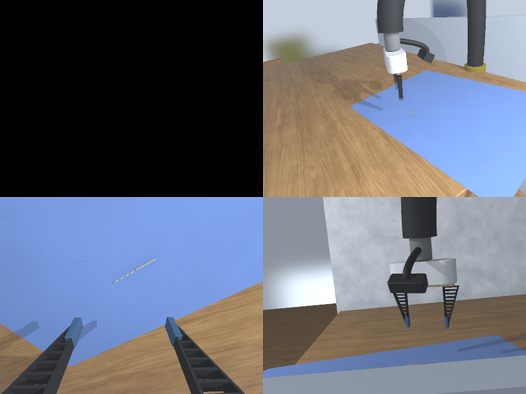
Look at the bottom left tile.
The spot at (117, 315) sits 0.199 meters from the camera.
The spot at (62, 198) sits 0.124 meters from the camera.
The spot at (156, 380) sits 0.303 meters from the camera.
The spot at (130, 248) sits 0.150 meters from the camera.
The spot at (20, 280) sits 0.164 meters from the camera.
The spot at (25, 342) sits 0.220 meters from the camera.
